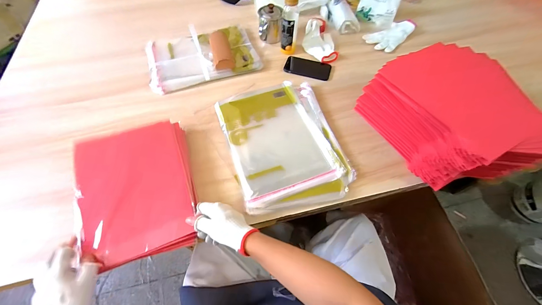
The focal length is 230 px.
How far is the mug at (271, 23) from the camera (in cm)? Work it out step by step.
Endpoints: (271, 3), (267, 43)
Actual span: about 14.3 cm
Span in the image = sqrt((271 - 267)^2 + (43 - 3)^2) = 40 px
Depth = focal length * actual span / span in the image = 230 * 14.3 / 40 = 82.2 cm
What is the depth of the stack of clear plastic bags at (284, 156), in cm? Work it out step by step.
Endpoints: (269, 87), (305, 204)
Actual span: about 32.9 cm
Span in the image = sqrt((305 - 269)^2 + (204 - 87)^2) = 122 px
Depth = focal length * actual span / span in the image = 230 * 32.9 / 122 = 62.0 cm
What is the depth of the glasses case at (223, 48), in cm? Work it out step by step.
Endpoints: (215, 31), (226, 69)
Actual span: about 13.2 cm
Span in the image = sqrt((226 - 215)^2 + (69 - 31)^2) = 40 px
Depth = focal length * actual span / span in the image = 230 * 13.2 / 40 = 75.9 cm
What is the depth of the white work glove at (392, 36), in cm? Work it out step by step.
Endpoints: (368, 43), (415, 24)
Actual span: about 18.8 cm
Span in the image = sqrt((415 - 368)^2 + (43 - 24)^2) = 51 px
Depth = focal length * actual span / span in the image = 230 * 18.8 / 51 = 84.8 cm
